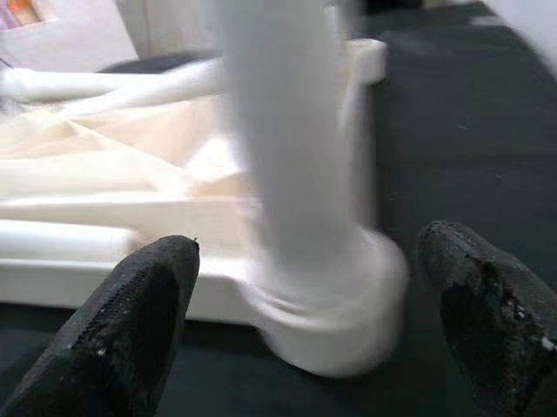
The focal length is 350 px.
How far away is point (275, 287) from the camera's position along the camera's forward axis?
0.126m

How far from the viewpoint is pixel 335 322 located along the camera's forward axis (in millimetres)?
121

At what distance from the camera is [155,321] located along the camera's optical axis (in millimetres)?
73

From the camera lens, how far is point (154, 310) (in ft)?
0.239

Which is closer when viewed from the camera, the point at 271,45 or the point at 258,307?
the point at 271,45

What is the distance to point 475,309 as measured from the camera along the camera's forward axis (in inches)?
2.87

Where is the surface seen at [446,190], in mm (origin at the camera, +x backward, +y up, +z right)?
(-225, 11, 106)

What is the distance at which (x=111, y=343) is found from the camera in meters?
0.060

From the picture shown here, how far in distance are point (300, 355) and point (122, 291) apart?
0.295 ft

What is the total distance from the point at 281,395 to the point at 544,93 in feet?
1.054

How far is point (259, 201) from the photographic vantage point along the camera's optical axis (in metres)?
0.103

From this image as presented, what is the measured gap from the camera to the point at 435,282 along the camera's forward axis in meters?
0.090

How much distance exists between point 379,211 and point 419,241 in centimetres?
12.3

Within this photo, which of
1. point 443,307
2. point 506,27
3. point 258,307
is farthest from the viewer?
point 506,27

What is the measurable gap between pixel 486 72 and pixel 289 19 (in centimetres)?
36.3

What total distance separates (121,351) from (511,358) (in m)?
0.069

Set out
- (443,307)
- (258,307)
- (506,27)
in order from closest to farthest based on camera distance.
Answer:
1. (443,307)
2. (258,307)
3. (506,27)

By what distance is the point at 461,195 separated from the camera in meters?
0.219

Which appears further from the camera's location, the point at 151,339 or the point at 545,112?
the point at 545,112

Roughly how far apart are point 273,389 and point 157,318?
93mm

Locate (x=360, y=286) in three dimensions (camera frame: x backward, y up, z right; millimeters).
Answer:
(-120, -27, 27)

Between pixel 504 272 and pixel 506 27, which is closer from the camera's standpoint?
pixel 504 272

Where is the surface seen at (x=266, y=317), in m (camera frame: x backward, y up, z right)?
(-0.130, -0.040, -0.005)
